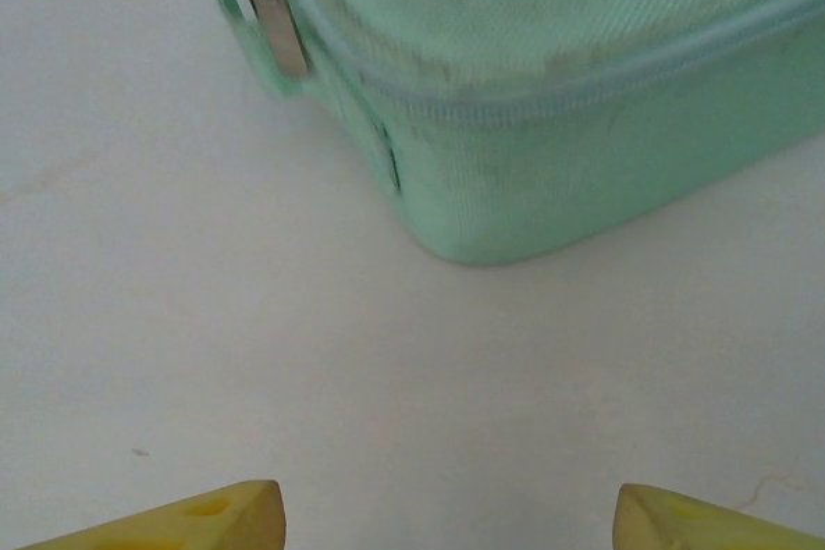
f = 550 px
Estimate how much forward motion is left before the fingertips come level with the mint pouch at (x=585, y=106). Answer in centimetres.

5.7 centimetres

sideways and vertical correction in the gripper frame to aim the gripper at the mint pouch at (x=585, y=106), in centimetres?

2.9 centimetres right, 6.0 centimetres up

